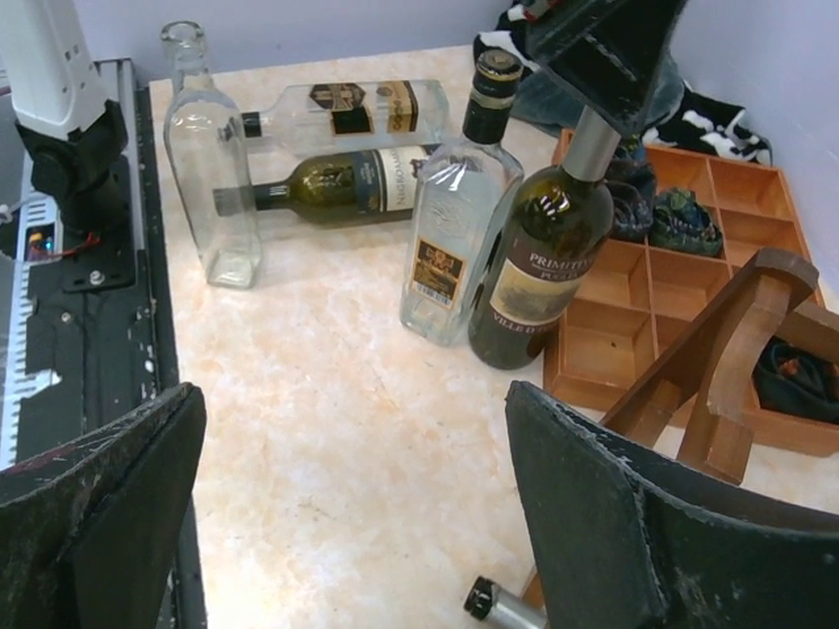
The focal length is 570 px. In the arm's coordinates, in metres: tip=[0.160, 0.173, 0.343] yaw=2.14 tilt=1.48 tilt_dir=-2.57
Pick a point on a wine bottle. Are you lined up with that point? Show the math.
Wine bottle: pixel (562, 213)
Spot straight below the gripper: (330, 604)
Gap right in the picture ≈ 0.145 m
Gap up in the picture ≈ 0.214 m
Picture right, in the arm's axes = (cos(yaw), sin(yaw)) = (cos(2.14), sin(2.14)) = (-0.539, 0.842)
Picture up, in the arm's axes = (-sin(yaw), cos(yaw)) = (-0.842, -0.539)
Move = gap right · picture right + gap up · picture up = 0.145 · (-0.539, 0.842) + 0.214 · (-0.842, -0.539) = (-0.258, 0.007) m
Goal = tip + move = (0.160, 0.173) + (-0.258, 0.007) = (-0.098, 0.180) m
Distance to move = √((-0.258)² + 0.007²) = 0.258 m
Lined up (within 0.02 m)? 0.258 ≥ 0.02, so no
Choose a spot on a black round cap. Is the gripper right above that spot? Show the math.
Black round cap: pixel (496, 79)
Spot straight below the gripper: (330, 604)
Gap right in the picture ≈ 0.086 m
Gap up in the picture ≈ 0.253 m
Picture right, in the arm's axes = (cos(yaw), sin(yaw)) = (cos(2.14), sin(2.14)) = (-0.539, 0.842)
Picture up, in the arm's axes = (-sin(yaw), cos(yaw)) = (-0.842, -0.539)
Move = gap right · picture right + gap up · picture up = 0.086 · (-0.539, 0.842) + 0.253 · (-0.842, -0.539) = (-0.259, -0.064) m
Goal = tip + move = (0.160, 0.173) + (-0.259, -0.064) = (-0.099, 0.109) m
Distance to move = √((-0.259)² + (-0.064)²) = 0.267 m
Lined up (within 0.02 m)? 0.267 ≥ 0.02, so no
